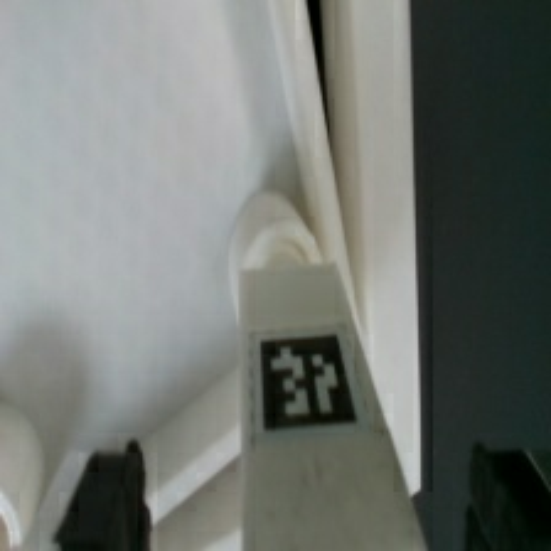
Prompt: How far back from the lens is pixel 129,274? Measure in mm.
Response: 152

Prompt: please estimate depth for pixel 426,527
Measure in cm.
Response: 21.1

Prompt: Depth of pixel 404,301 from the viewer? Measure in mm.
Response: 151

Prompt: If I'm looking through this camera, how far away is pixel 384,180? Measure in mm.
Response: 141

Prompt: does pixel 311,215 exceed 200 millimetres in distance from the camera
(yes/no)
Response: no

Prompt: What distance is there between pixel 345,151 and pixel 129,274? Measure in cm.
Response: 8.7

